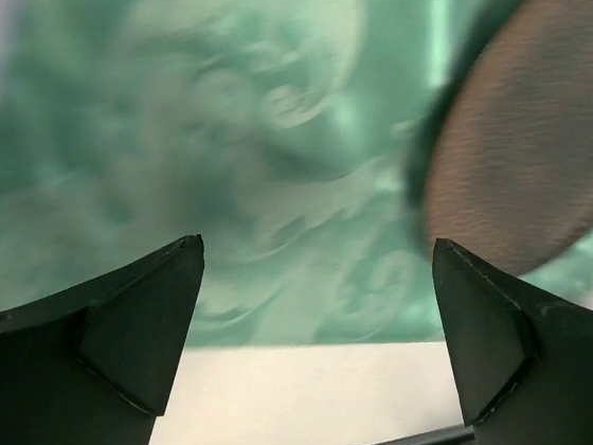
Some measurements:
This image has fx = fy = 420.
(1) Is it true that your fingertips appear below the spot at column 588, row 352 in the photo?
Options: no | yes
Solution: no
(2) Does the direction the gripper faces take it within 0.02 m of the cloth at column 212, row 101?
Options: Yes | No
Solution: No
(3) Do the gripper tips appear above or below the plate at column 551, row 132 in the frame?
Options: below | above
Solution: below
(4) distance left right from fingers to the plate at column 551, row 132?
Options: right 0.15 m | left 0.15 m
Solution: right 0.15 m
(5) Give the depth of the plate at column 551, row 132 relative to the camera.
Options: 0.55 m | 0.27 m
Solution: 0.27 m
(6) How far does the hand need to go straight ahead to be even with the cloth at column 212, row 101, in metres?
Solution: 0.06 m.
